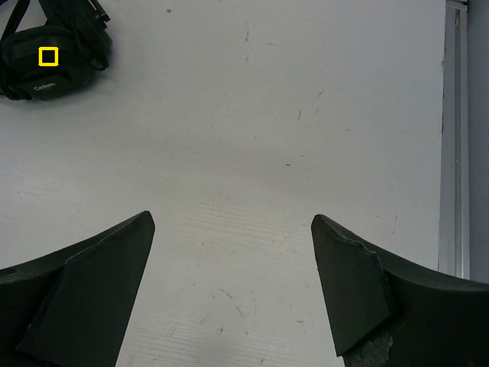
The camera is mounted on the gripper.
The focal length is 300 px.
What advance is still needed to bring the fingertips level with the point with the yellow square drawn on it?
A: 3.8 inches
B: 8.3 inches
B
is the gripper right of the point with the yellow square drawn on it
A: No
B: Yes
B
